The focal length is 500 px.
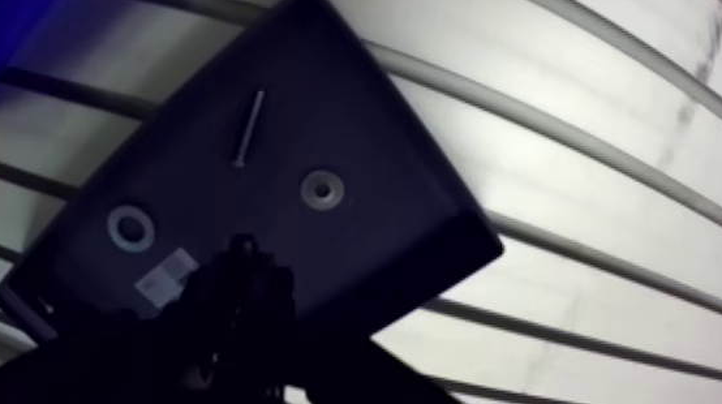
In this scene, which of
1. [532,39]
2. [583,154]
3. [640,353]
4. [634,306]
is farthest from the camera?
[640,353]

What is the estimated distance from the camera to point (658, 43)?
0.616 feet

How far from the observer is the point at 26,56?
0.584 ft

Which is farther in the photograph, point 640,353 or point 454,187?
point 640,353

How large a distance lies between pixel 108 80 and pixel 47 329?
126 mm

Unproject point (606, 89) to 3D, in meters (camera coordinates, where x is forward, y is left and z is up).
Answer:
(0.197, -0.108, 0.050)

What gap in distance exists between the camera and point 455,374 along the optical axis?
0.26 m

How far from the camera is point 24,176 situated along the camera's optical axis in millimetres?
205

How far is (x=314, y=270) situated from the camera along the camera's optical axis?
0.724ft

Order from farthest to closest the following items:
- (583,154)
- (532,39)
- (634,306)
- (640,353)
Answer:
(640,353), (634,306), (583,154), (532,39)

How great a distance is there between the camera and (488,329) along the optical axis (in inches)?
9.81

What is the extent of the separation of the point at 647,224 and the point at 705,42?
0.320 ft

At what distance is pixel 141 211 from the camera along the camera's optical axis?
0.20m

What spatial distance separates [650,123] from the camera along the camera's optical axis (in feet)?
0.67

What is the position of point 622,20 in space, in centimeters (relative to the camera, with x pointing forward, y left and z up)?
(18.4, -11.3, 7.9)

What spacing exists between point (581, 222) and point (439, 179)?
0.258 feet

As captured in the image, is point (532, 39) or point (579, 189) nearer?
point (532, 39)

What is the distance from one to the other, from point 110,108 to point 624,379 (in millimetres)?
329

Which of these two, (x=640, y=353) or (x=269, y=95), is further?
(x=640, y=353)

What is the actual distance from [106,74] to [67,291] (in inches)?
4.53

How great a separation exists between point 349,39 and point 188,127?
0.07 meters

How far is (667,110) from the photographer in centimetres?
20.1

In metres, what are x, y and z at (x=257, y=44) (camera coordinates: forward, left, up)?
(0.179, 0.038, 0.059)
